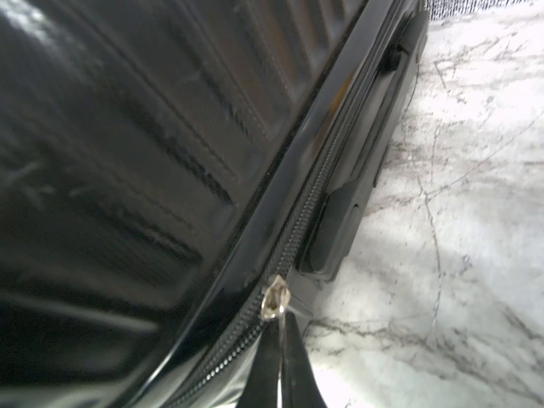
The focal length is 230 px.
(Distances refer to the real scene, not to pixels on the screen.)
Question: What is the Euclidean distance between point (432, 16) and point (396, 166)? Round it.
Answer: Approximately 0.25 metres

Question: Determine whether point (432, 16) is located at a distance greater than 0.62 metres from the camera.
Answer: No

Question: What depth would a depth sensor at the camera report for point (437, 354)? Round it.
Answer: Approximately 0.14 metres

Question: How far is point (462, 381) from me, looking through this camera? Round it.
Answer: Approximately 0.13 metres

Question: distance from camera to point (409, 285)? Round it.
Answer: Approximately 0.16 metres

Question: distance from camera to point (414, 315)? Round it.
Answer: Approximately 0.15 metres

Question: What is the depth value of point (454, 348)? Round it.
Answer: Approximately 0.14 metres

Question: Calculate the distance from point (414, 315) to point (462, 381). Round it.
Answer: Approximately 0.04 metres

